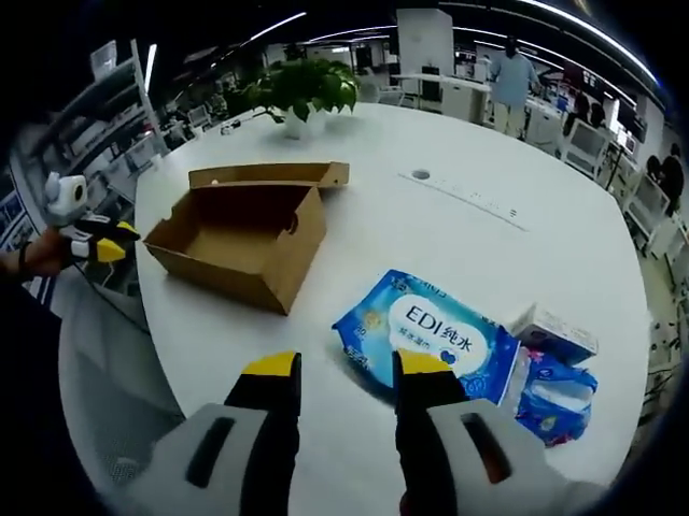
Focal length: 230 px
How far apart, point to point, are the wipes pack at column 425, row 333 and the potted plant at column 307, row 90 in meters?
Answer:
My estimate is 0.666 m.
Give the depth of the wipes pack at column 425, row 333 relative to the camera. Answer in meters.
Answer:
I'd estimate 0.195 m.
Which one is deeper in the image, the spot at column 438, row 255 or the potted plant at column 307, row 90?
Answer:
That would be the potted plant at column 307, row 90.
